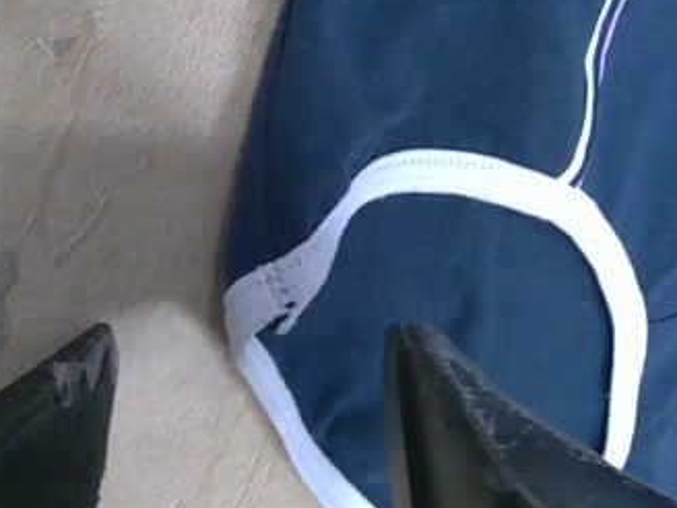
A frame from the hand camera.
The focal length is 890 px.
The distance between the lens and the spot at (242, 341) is 6.3 in.
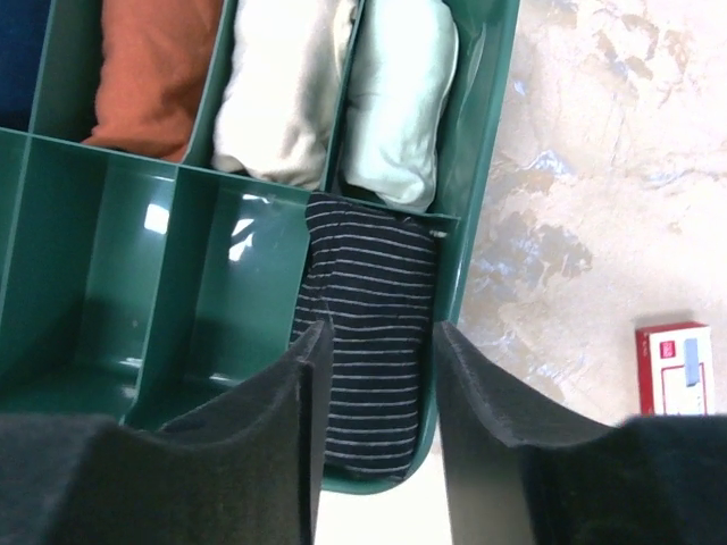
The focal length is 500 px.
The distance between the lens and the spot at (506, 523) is 2.5 in.
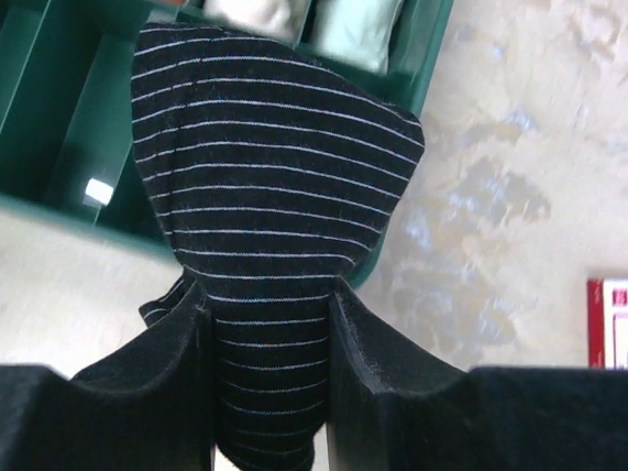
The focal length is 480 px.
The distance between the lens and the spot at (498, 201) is 12.3 in.
